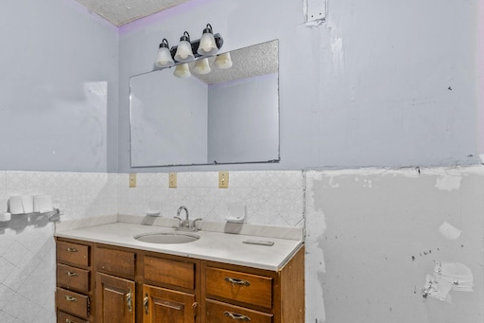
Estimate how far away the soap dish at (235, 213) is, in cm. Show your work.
Edge pixels: (227, 213), (246, 213)
Actual size ~ 12.5 cm
Apparent size = 246 - 227 = 19 px
Focal length ~ 280 px
Distance = focal length * actual size / apparent size = 280 * 12.5 / 19 = 184.2 cm
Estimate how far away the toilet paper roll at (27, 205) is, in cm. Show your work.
Edge pixels: (27, 194), (28, 214)
Actual size ~ 11.9 cm
Apparent size = sqrt((28 - 27)**2 + (214 - 194)**2) = 20 px
Distance = focal length * actual size / apparent size = 280 * 11.9 / 20 = 166.6 cm
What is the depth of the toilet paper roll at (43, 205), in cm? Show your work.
Edge pixels: (33, 204), (53, 204)
Actual size ~ 12.7 cm
Apparent size = 53 - 33 = 20 px
Distance = focal length * actual size / apparent size = 280 * 12.7 / 20 = 177.8 cm
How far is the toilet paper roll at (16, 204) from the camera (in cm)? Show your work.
Edge pixels: (15, 195), (15, 214)
Actual size ~ 11.5 cm
Apparent size = 214 - 195 = 19 px
Distance = focal length * actual size / apparent size = 280 * 11.5 / 19 = 169.5 cm
